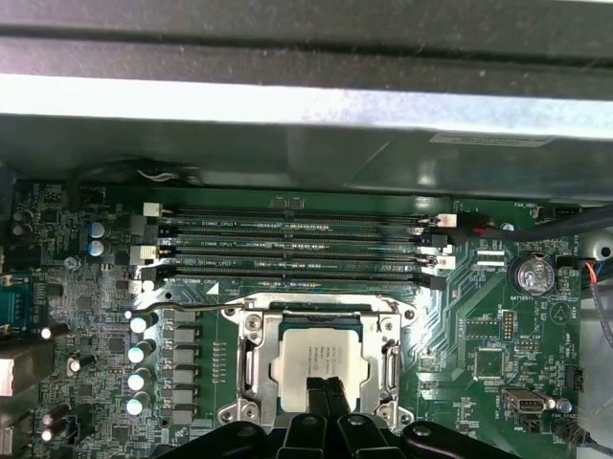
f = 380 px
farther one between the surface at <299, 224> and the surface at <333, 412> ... the surface at <299, 224>
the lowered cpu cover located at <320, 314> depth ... 0.195 meters
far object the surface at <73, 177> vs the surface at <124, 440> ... the surface at <124, 440>
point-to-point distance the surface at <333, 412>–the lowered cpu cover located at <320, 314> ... 0.071 meters
